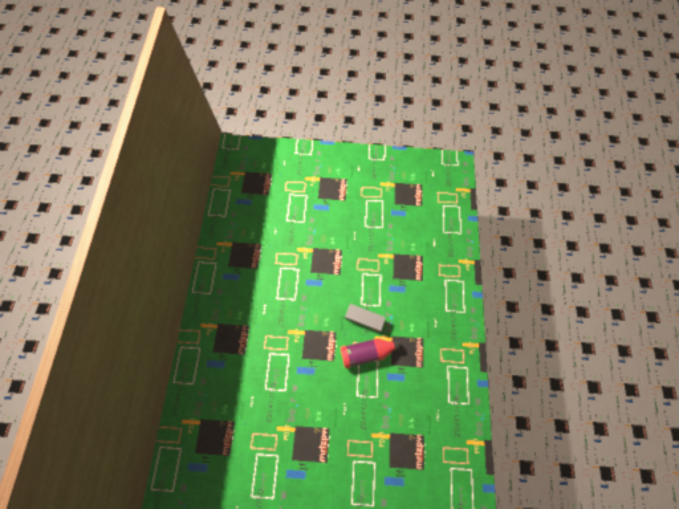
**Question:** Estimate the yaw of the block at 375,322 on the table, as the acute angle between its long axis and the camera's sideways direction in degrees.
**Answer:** 21

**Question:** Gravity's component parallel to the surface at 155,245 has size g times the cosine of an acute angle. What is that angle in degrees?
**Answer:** 0

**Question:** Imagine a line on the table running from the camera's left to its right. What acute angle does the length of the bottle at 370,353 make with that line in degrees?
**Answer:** 13

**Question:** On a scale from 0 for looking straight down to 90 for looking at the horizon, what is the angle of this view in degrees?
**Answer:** 18

